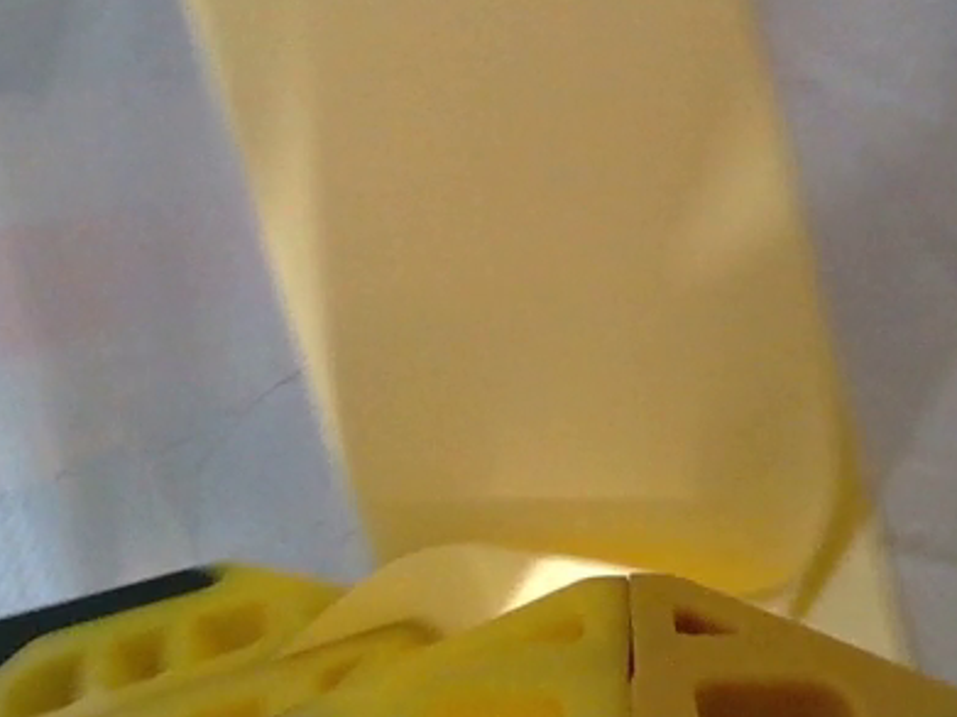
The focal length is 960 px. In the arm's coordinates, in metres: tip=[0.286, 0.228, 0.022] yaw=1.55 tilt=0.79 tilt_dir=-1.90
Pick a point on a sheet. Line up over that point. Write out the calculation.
Sheet: at (502, 167)
Where the gripper would land: (707, 581)
Error right in the picture ~ -0.028 m
Error up in the picture ~ 0.041 m
Picture right, in the arm's axes = (cos(yaw), sin(yaw)) = (cos(1.55), sin(1.55)) = (0.021, 1.000)
Picture up, in the arm's axes = (-sin(yaw), cos(yaw)) = (-1.000, 0.021)
Move = error right * picture right + error up * picture up = -0.028 * (0.021, 1.000) + 0.041 * (-1.000, 0.021) = (-0.042, -0.027) m
New position = tip + move = (0.286, 0.228) + (-0.042, -0.027) = (0.244, 0.201) m
Length of the move = sqrt((-0.042)**2 + (-0.027)**2) = 0.050 m
Lined up already (within 0.02 m)? 0.050 >= 0.02, so no
